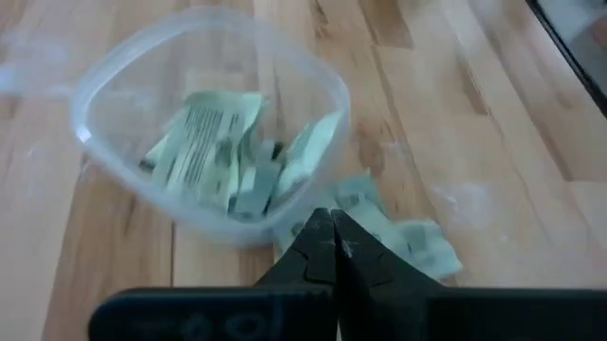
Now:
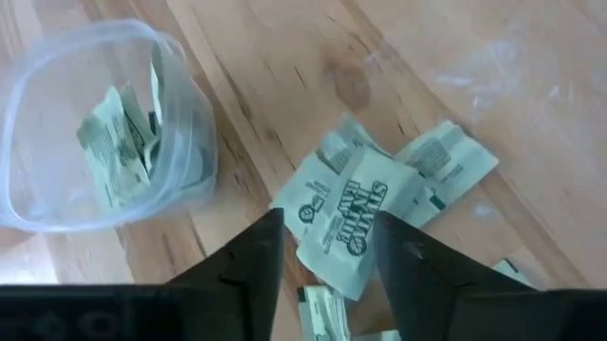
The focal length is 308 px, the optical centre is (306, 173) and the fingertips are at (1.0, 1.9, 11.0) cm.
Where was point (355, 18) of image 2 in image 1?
[391, 114]
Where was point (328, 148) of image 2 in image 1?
[343, 189]
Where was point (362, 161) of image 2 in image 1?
[368, 212]
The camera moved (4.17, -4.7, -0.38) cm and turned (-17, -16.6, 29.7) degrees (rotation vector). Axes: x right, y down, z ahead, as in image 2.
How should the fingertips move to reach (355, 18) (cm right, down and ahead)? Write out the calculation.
In image 1: (391, 114)
Lens distortion: small
Corrected for the turn = (391, 114) rotated by (17, 16.6, -29.7) degrees = (433, -74)
Shift in y = -74 - 18 = -92 px
Pixels from centre = -74 - 173 = -247 px
Depth = (focal length * move down - pixels from centre * move ahead) / shift = (308 * (-4.7) - (-247) * (-0.38)) / (-92) = (-1447.6 - 93.86) / (-92) = -1541.46 / (-92) = 16.8 cm
Right of the camera = (x - centre x) * depth / focal length = (355 - 306) * 16.8 / 308 = 2.7 cm
Down from the camera = (y - centre y) * depth / focal length = (18 - 173) * 16.8 / 308 = -8.5 cm
Offset = (right, down, depth) - fingertips = (2.7, -8.5, 16.8) - (1.0, 1.9, 11.0) = (1.7, -10.4, 5.8) cm
Would the fingertips close on that exact spot? no
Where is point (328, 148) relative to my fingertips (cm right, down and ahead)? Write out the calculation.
In image 1: (343, 189)
Lens distortion: small
Corrected for the turn = (343, 189) rotated by (17, 16.6, -29.7) degrees = (418, 49)
Shift in y = 49 - 148 = -99 px
Pixels from centre = 49 - 173 = -124 px
Depth = (focal length * move down - pixels from centre * move ahead) / shift = (308 * (-4.7) - (-124) * (-0.38)) / (-99) = (-1447.6 - 47.12) / (-99) = -1494.72 / (-99) = 15.1 cm
Right of the camera = (x - centre x) * depth / focal length = (328 - 306) * 15.1 / 308 = 1.1 cm
Down from the camera = (y - centre y) * depth / focal length = (148 - 173) * 15.1 / 308 = -1.2 cm
Offset = (right, down, depth) - fingertips = (1.1, -1.2, 15.1) - (1.0, 1.9, 11.0) = (0.1, -3.1, 4.1) cm
Would the fingertips close on that exact spot? no
